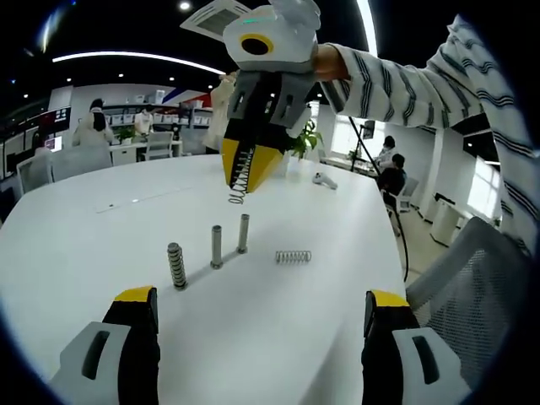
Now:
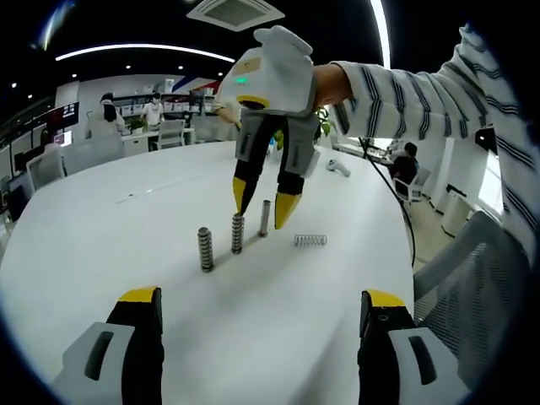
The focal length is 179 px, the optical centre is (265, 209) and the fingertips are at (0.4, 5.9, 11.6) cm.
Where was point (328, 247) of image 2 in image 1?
[314, 262]
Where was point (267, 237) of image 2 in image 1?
[247, 253]
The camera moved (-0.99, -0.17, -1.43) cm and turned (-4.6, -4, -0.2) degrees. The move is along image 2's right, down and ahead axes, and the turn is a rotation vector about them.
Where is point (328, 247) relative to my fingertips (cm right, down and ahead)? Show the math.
Same point in image 1: (314, 262)
Lens distortion: small
Corrected for the turn = (314, 262) rotated by (4.6, 4, 0.2) degrees = (326, 248)
Parallax in x = 326 - 328 = -2 px, too small to triangulate
Depth by eye ≈ 27.1 cm
Right of the camera ≈ 10.3 cm
Down from the camera ≈ 6.2 cm
Offset = (right, down, depth) - fingertips = (10.3, 6.2, 27.1) - (0.4, 5.9, 11.6) = (9.9, 0.3, 15.5) cm
Is that point where the fingertips would close? no
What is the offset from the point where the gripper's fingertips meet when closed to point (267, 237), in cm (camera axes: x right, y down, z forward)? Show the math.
Same point in image 1: (247, 253)
Lens distortion: small
Corrected for the turn = (247, 253) rotated by (4.6, 4, 0.2) degrees = (260, 238)
Parallax in x = 260 - 267 = -7 px, too small to triangulate
Depth by eye ≈ 28.0 cm
Right of the camera = (x - centre x) × depth / focal length = (267 - 265) × 28.0 / 179 = 0.3 cm
Down from the camera = (y - centre y) × depth / focal length = (237 - 209) × 28.0 / 179 = 4.4 cm
Offset = (right, down, depth) - fingertips = (0.3, 4.4, 28.0) - (0.4, 5.9, 11.6) = (-0.1, -1.5, 16.4) cm
Is that point where the fingertips would close? no
